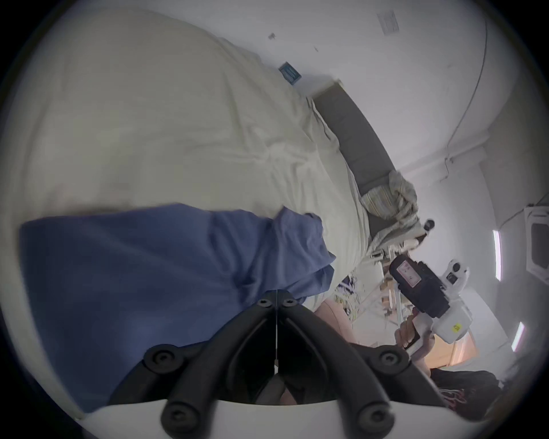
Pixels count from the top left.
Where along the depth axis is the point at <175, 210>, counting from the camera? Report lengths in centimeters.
14.6 cm
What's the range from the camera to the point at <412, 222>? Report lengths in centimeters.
68.6 cm
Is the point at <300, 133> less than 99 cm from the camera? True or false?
true
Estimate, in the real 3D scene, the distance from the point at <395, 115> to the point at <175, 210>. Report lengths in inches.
93.7 in
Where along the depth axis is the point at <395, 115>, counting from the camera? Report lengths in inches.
53.5 in
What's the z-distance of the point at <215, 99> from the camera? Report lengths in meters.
0.241 m
